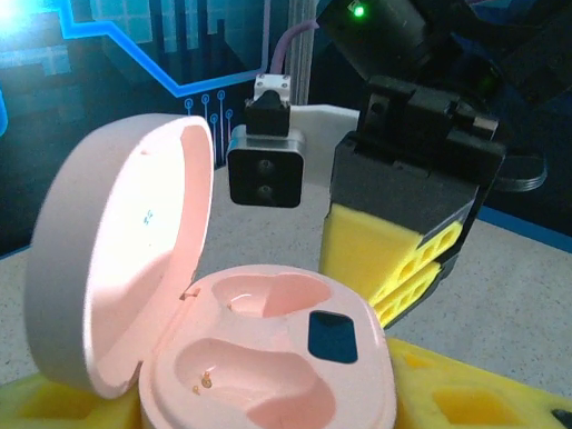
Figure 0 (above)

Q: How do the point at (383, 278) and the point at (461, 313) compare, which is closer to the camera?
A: The point at (383, 278).
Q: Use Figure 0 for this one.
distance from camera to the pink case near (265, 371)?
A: Roughly 2.7 inches.
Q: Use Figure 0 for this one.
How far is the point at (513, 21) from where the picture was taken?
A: Roughly 9.4 inches.
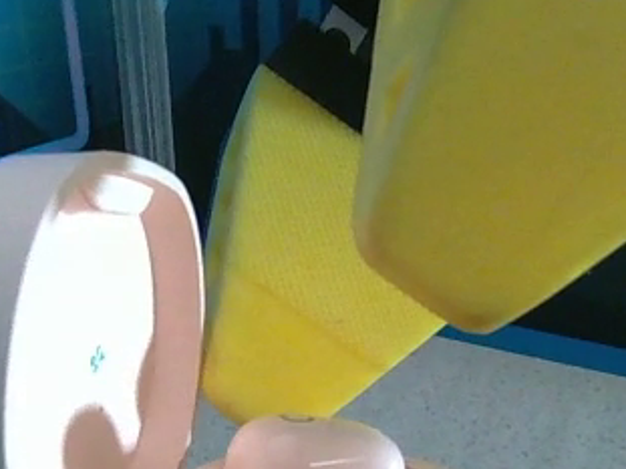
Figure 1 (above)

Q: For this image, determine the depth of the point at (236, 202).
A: Roughly 4.8 inches.
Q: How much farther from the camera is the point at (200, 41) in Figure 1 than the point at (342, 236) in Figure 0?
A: 26.0 inches.
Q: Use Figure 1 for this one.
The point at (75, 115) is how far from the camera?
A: Roughly 31.3 inches.
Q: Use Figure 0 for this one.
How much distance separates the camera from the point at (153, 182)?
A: Roughly 3.2 inches.
